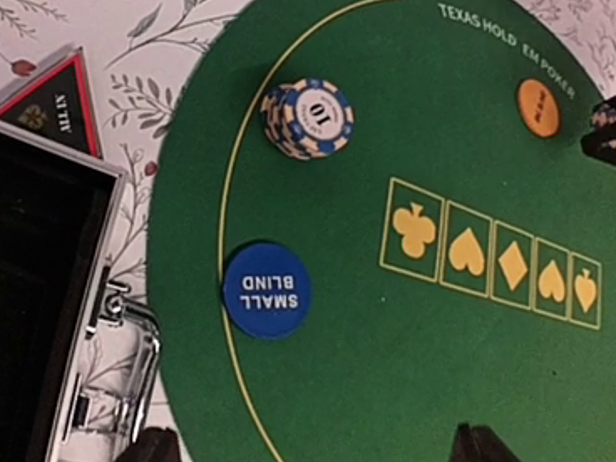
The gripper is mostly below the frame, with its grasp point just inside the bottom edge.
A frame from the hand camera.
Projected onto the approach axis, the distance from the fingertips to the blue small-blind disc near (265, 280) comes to 16.6 cm.
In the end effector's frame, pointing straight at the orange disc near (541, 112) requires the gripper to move down.
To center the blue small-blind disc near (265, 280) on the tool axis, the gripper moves 2.6 cm left and 8.5 cm down.
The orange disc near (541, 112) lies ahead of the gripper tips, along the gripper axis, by 35.2 cm.
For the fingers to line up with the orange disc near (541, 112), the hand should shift 18.2 cm right.
